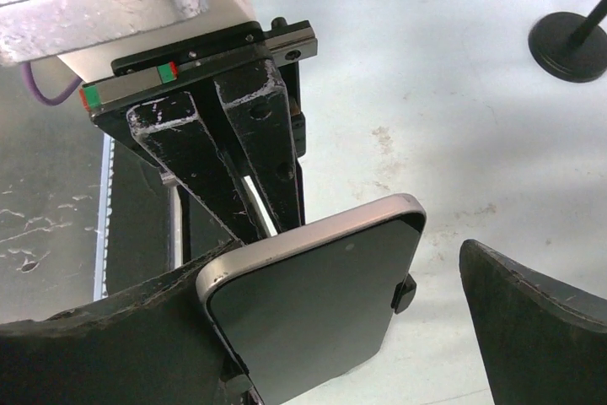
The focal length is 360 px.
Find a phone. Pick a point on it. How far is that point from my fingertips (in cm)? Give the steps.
Where the fingertips would meet: pixel (350, 246), depth ≈ 14.9 cm
Phone: pixel (298, 291), depth ≈ 10.6 cm
Forward = object depth - fingertip depth = 10.6 - 14.9 = -4.3 cm
Right of the fingertips ≈ -1.5 cm
Down from the fingertips ≈ 0.8 cm
Distance = sqrt(forward^2 + right^2 + down^2) = sqrt((-4.3)^2 + (-1.5)^2 + 0.8^2) = 4.6 cm
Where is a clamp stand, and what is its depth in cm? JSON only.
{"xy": [568, 41], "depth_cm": 48.6}
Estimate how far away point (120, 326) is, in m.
0.071
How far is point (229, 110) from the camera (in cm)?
11.6
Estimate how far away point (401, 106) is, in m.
0.443
